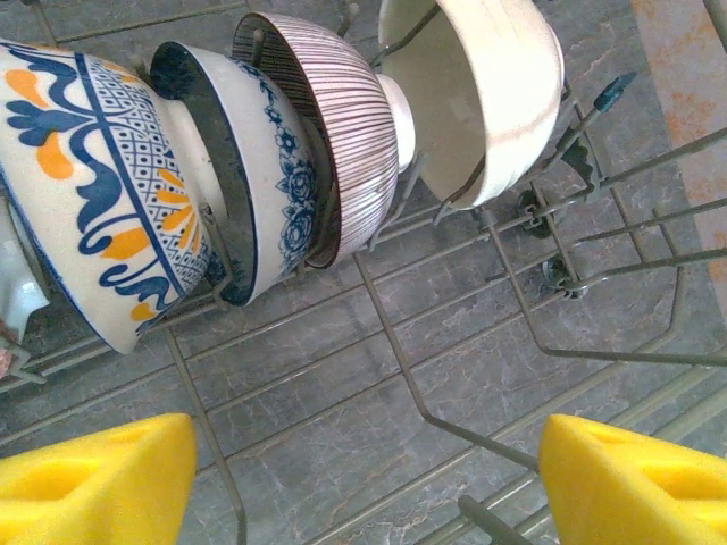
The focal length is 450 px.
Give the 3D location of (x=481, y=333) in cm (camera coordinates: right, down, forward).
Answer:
(7.8, 4.4, 30.6)

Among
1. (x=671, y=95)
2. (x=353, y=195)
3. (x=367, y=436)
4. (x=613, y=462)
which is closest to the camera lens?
(x=613, y=462)

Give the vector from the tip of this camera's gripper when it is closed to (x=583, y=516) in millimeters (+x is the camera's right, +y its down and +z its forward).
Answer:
(37, 8, -16)

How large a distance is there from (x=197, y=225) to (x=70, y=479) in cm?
9.2

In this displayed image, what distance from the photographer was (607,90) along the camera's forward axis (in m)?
0.22

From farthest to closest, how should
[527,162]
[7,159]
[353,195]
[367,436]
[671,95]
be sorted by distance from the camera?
[671,95] > [367,436] > [527,162] > [353,195] > [7,159]

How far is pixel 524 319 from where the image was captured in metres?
0.32

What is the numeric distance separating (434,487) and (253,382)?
13.2 centimetres

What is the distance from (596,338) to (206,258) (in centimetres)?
29.0

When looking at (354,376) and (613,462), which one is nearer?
(613,462)

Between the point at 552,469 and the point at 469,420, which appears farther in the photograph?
the point at 469,420

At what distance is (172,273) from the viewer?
0.480 ft

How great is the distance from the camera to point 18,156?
110mm

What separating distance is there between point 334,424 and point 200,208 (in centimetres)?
17.2

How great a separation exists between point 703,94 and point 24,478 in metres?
0.54

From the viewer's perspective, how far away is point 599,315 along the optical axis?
33.4 cm

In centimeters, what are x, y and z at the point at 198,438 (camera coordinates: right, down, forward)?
(-9.7, 9.7, 25.1)

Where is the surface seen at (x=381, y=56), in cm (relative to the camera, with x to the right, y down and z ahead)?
(0.7, -12.1, 25.2)

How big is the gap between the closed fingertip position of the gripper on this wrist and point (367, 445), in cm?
19.6

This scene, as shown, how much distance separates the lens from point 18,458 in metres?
0.07

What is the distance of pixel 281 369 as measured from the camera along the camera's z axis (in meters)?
0.27

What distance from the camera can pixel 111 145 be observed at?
0.406 feet

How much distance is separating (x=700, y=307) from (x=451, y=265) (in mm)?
223

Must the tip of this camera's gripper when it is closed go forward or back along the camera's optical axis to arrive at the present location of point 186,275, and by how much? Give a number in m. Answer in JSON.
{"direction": "forward", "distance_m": 0.060}

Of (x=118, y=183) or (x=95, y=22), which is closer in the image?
(x=118, y=183)

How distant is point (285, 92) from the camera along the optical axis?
0.588 feet

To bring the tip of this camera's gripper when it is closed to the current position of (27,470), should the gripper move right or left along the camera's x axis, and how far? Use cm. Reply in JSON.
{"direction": "left", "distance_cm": 5.3}
